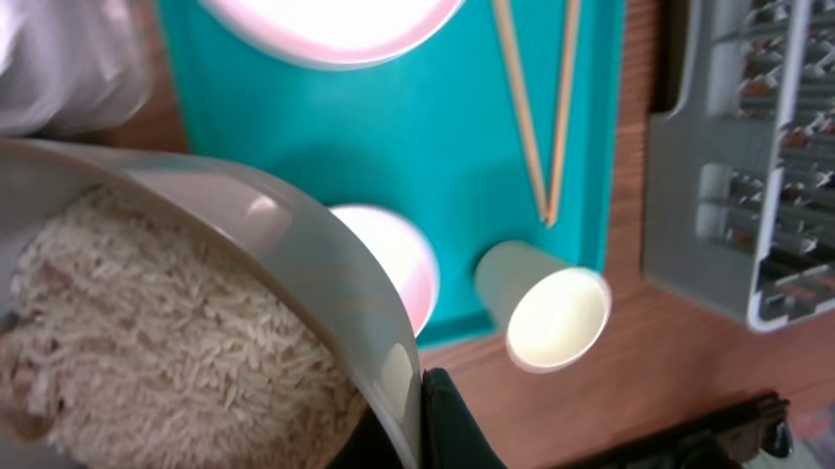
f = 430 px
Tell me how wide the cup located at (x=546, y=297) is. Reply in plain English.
The breadth of the cup located at (x=546, y=297) is about 74 millimetres.
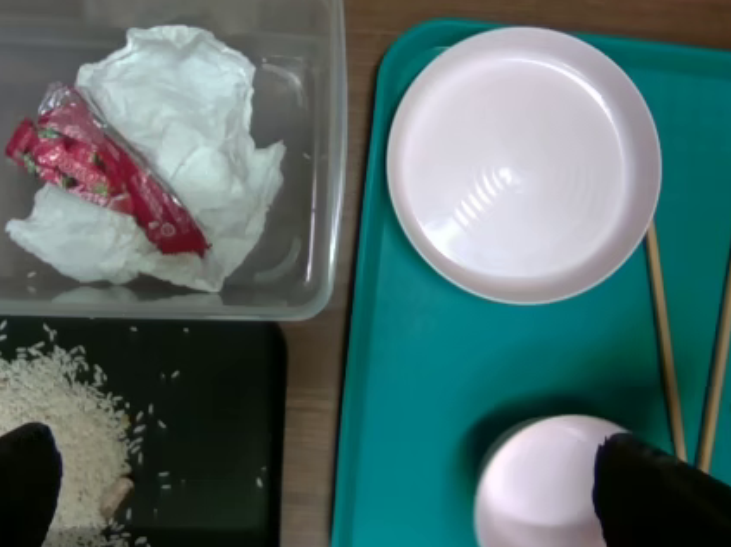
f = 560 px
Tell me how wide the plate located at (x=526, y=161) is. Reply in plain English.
The breadth of the plate located at (x=526, y=161) is about 187 millimetres.
